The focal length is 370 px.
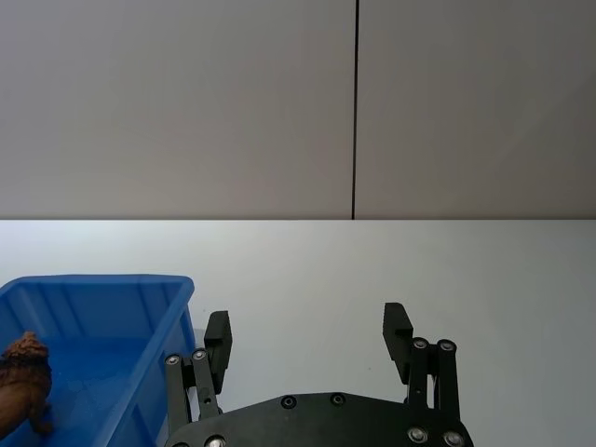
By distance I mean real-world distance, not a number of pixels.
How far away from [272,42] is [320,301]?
1.096 feet

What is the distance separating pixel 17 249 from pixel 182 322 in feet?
1.27

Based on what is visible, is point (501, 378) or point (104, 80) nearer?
point (501, 378)

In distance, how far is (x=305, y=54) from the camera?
476 mm

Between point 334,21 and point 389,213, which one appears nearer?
point 334,21

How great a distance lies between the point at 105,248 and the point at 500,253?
0.55 m

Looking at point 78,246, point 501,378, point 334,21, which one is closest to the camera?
point 501,378

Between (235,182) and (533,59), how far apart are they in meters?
0.43

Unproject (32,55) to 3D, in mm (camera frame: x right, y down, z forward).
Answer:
(-375, -238, 514)

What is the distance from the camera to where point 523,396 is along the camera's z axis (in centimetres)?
29.5

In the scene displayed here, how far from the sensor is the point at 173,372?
0.14m

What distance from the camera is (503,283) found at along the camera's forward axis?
421 millimetres

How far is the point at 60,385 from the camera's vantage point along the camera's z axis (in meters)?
0.32

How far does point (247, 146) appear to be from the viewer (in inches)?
21.40

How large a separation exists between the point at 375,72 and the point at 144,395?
1.444 feet

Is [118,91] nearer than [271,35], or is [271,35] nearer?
[271,35]

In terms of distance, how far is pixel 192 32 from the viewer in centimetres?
48.0

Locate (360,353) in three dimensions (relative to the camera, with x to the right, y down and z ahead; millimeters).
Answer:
(60, 122, 344)

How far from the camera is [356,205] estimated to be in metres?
0.57

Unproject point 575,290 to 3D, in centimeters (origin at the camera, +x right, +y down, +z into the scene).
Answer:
(30.9, 7.4, 40.3)

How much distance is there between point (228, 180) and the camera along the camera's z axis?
22.56 inches

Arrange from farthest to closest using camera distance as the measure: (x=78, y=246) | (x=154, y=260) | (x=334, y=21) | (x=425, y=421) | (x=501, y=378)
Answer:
(x=78, y=246) → (x=154, y=260) → (x=334, y=21) → (x=501, y=378) → (x=425, y=421)

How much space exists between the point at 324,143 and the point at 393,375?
327 mm
